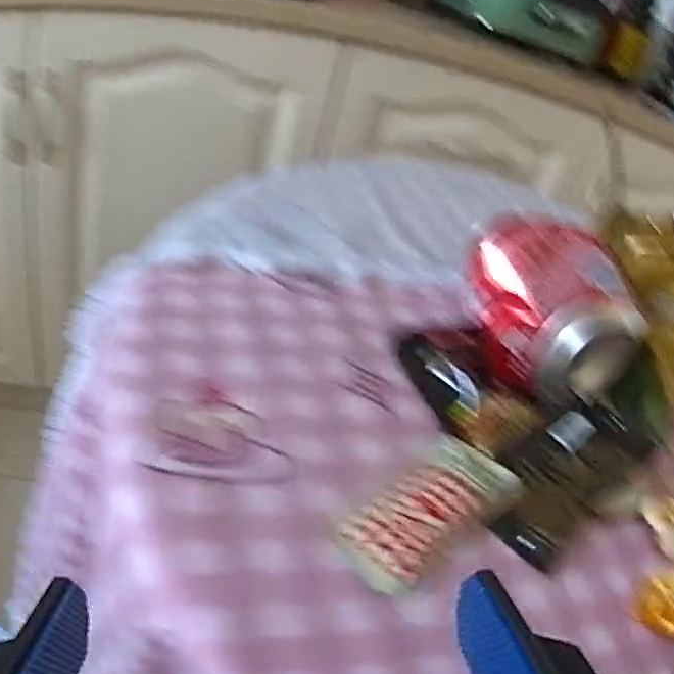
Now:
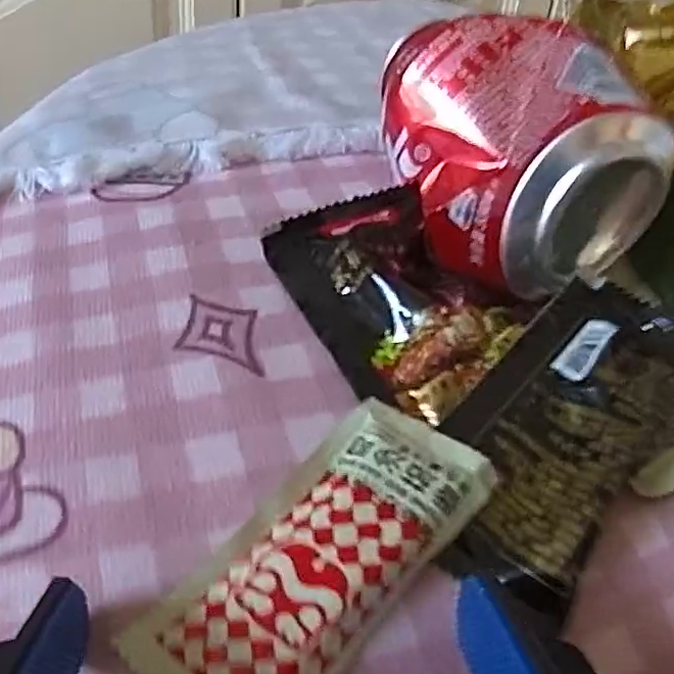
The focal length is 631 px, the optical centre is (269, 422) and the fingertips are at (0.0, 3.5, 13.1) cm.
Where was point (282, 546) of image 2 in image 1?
[411, 496]
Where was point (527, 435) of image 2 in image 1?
[537, 470]
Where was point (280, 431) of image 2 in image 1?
[405, 442]
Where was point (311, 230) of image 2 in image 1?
[422, 338]
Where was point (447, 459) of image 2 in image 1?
[497, 472]
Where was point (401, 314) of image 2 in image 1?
[472, 394]
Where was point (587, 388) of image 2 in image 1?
[573, 453]
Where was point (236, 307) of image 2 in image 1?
[375, 373]
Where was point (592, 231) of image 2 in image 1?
[589, 371]
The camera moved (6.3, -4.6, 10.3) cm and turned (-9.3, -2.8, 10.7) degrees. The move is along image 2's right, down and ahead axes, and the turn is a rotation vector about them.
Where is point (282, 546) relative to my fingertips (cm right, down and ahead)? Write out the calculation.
Match in image 1: (411, 496)
Lens distortion: small
With the camera's turn undone = (411, 496) rotated by (9.3, 2.8, -10.7) degrees = (445, 363)
Disparity in y = 363 - 546 = -183 px
Pixels from centre = 363 - 422 = -59 px
Depth = (focal length · move down - pixels from centre · move ahead) / disparity = (631 · (-4.6) - (-59) · 10.3) / (-183) = (-2902.6 - (-607.7)) / (-183) = -2294.9 / (-183) = 12.5 cm
Right of the camera = (x - centre x) · depth / focal length = (282 - 269) · 12.5 / 631 = 0.3 cm
Down from the camera = (y - centre y) · depth / focal length = (546 - 422) · 12.5 / 631 = 2.5 cm
From the fingertips = (right, down, depth) - fingertips = (0.3, 2.5, 12.5) - (0.0, 3.5, 13.1) = (0.3, -1.0, -0.6) cm
If I closed now, would that point be between the fingertips? maybe
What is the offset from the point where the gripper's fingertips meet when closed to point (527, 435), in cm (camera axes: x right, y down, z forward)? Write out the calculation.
Match in image 1: (537, 470)
Lens distortion: significant, but it mostly cancels in the depth
With the camera's turn undone = (537, 470) rotated by (9.3, 2.8, -10.7) degrees = (571, 313)
Disparity in y = 313 - 435 = -122 px
Pixels from centre = 313 - 422 = -109 px
Depth = (focal length · move down - pixels from centre · move ahead) / disparity = (631 · (-4.6) - (-109) · 10.3) / (-122) = (-2902.6 - (-1122.7)) / (-122) = -1779.9 / (-122) = 14.6 cm
Right of the camera ≈ 6.3 cm
Down from the camera ≈ 0.3 cm
From the fingertips = (right, down, depth) - fingertips = (6.3, 0.3, 14.6) - (0.0, 3.5, 13.1) = (6.3, -3.2, 1.5) cm
If I closed now, would that point be between the fingertips? no
